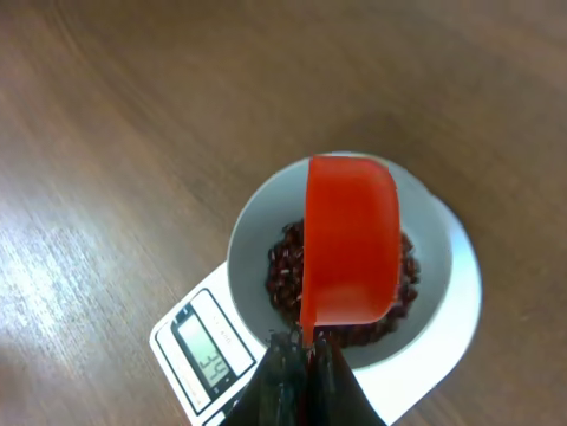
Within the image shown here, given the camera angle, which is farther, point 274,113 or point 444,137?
point 274,113

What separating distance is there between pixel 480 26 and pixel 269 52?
19.9cm

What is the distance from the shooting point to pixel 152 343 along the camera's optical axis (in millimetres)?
290

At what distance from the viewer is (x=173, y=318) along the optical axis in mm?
289

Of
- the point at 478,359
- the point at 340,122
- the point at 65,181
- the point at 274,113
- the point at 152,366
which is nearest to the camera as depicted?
the point at 478,359

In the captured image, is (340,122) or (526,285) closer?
(526,285)

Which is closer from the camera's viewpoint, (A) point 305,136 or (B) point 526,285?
(B) point 526,285

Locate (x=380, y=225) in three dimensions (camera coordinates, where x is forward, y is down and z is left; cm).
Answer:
(9.7, 0.3, -2.5)

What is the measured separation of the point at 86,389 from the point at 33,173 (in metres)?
0.236

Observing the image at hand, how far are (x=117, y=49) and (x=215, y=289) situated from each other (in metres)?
0.335

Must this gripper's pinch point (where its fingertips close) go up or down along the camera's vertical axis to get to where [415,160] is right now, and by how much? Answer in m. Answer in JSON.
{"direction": "up", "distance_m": 0.077}

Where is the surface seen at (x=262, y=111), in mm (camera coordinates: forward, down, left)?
(363, -95, 19)

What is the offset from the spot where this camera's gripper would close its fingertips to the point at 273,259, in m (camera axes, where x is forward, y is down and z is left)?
(0.148, -0.005, 0.012)

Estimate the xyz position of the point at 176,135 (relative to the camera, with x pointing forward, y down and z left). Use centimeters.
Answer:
(38.2, -7.6, 10.3)

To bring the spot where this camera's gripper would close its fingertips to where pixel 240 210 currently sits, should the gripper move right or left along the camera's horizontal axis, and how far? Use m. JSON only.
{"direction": "left", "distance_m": 0.042}

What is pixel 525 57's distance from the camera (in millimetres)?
308

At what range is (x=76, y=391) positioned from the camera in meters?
0.310

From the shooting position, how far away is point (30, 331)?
34.3 cm

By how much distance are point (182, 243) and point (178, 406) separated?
4.94 inches

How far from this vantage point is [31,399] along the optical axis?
31.9 centimetres

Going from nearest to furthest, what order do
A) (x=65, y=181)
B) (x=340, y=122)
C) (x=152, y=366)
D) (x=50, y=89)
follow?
(x=152, y=366), (x=340, y=122), (x=65, y=181), (x=50, y=89)

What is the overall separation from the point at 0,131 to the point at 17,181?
8.4 centimetres

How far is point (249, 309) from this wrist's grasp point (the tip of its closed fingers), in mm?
122

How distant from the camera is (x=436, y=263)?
0.204m

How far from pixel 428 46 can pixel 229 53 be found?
19.9 centimetres

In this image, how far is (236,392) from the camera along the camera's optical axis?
10.03 inches

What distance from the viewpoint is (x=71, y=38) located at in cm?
49.1
